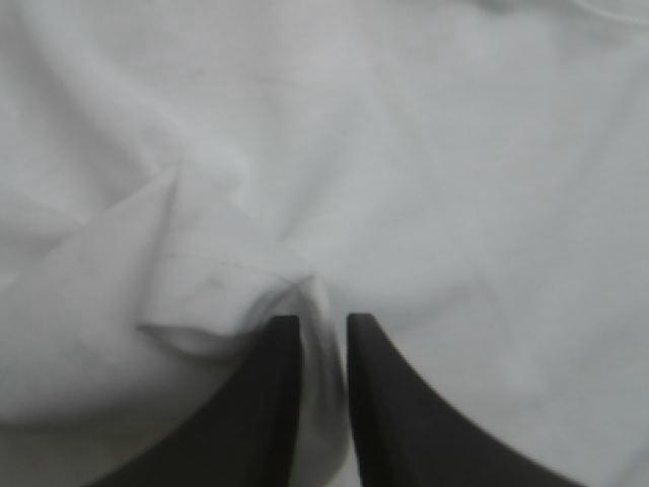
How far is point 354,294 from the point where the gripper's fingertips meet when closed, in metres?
0.022

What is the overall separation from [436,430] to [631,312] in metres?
0.116

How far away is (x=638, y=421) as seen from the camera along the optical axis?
0.165m

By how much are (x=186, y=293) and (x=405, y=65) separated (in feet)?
0.265

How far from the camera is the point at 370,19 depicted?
0.406ft

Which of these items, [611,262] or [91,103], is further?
[611,262]

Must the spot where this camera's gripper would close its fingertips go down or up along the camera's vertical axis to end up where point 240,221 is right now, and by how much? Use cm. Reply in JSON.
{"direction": "up", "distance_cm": 3.1}

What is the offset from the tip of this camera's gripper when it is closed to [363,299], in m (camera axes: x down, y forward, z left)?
(-0.010, 0.015, -0.010)

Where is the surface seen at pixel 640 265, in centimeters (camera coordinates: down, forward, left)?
(1.4, 15.3, -9.7)

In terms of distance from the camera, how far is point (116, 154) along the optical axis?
11.9 cm

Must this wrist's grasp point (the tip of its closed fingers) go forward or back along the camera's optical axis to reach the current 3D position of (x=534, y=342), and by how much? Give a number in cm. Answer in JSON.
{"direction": "forward", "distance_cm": 3.2}

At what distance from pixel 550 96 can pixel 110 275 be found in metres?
0.125

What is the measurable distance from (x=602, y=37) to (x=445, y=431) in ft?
0.392

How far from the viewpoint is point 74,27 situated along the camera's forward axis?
0.113 metres

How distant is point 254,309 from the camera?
13.5 cm

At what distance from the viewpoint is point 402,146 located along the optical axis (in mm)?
133

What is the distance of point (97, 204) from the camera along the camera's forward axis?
0.121 meters

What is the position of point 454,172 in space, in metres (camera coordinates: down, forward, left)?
(-0.012, 0.137, -0.037)

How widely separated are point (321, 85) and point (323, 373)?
0.077 m

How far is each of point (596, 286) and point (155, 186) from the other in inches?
5.12

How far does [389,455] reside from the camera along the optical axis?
65 millimetres

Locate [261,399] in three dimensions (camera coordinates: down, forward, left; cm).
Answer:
(2.9, 8.0, 0.9)

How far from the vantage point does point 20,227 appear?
4.46 inches
